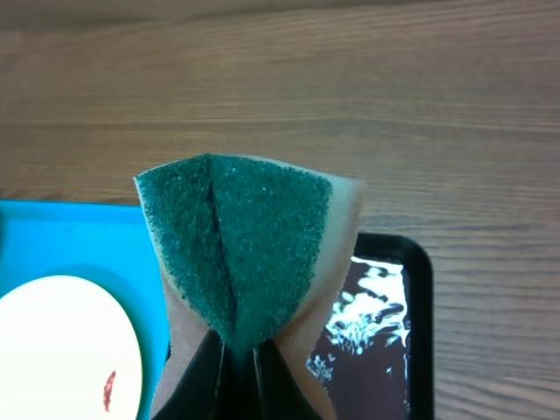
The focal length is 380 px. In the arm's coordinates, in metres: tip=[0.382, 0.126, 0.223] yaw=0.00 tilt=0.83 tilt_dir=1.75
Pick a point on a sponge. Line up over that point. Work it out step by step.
Sponge: at (236, 208)
Spot straight below the gripper: (293, 357)
Offset right in the picture ≈ 0.002 m
Offset up in the picture ≈ 0.033 m
Picture right, in the arm's axes = (cos(yaw), sin(yaw)) = (cos(0.00), sin(0.00)) = (1.000, 0.000)
Picture up, in the arm's axes = (-sin(yaw), cos(yaw)) = (0.000, 1.000)
Move = offset right · picture right + offset up · picture up = 0.002 · (1.000, 0.000) + 0.033 · (0.000, 1.000) = (0.002, 0.033) m
Goal = tip + move = (0.382, 0.126) + (0.002, 0.033) = (0.384, 0.159) m
Length of the move = √(0.002² + 0.033²) = 0.033 m
Lined up before moving (within 0.02 m)? 0.033 ≥ 0.02, so no
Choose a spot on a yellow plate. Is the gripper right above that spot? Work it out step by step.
Yellow plate: at (47, 365)
Spot straight below the gripper: (293, 357)
Offset right in the picture ≈ -0.220 m
Offset up in the picture ≈ -0.008 m
Picture right, in the arm's axes = (cos(yaw), sin(yaw)) = (cos(0.00), sin(0.00)) = (1.000, 0.000)
Picture up, in the arm's axes = (-sin(yaw), cos(yaw)) = (0.000, 1.000)
Move = offset right · picture right + offset up · picture up = -0.220 · (1.000, 0.000) + (-0.008) · (0.000, 1.000) = (-0.220, -0.008) m
Goal = tip + move = (0.382, 0.126) + (-0.220, -0.008) = (0.162, 0.118) m
Length of the move = √((-0.220)² + (-0.008)²) = 0.220 m
Lined up (within 0.02 m)? 0.220 ≥ 0.02, so no
